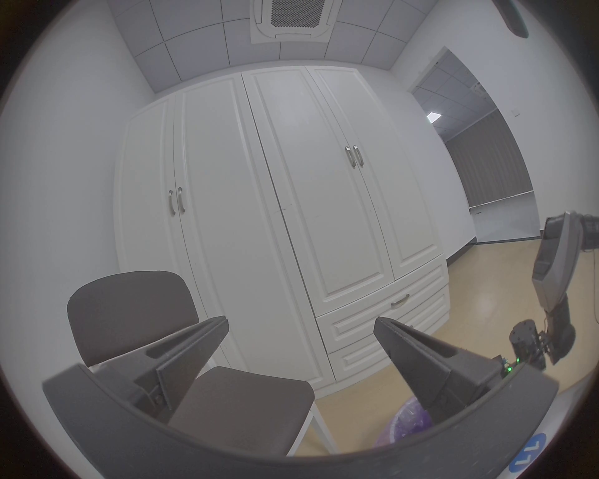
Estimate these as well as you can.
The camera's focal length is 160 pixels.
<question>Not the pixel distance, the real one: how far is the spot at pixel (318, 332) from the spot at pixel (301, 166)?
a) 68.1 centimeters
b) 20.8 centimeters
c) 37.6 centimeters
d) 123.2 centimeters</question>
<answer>a) 68.1 centimeters</answer>
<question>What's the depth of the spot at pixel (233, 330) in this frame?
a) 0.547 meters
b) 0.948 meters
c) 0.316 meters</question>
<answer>a) 0.547 meters</answer>
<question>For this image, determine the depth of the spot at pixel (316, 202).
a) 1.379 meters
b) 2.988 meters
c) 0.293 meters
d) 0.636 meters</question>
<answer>d) 0.636 meters</answer>
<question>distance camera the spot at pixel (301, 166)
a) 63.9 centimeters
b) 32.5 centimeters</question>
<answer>a) 63.9 centimeters</answer>
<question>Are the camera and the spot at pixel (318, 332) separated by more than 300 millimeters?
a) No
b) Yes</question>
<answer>b) Yes</answer>
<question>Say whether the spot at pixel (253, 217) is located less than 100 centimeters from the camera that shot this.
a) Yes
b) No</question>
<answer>a) Yes</answer>
